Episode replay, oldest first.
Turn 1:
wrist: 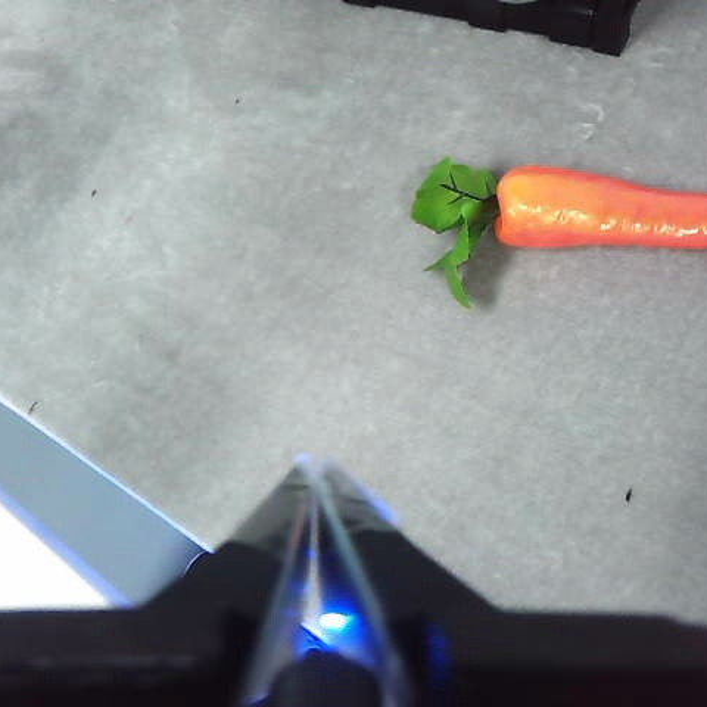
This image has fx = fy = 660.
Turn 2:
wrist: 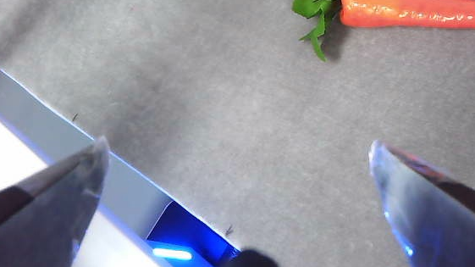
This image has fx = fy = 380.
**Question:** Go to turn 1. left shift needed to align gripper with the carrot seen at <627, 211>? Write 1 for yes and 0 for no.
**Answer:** 0

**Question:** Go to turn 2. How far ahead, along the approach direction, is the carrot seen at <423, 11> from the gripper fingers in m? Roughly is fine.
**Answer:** 0.20

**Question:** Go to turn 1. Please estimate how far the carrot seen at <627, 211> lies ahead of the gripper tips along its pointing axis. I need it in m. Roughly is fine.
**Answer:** 0.20

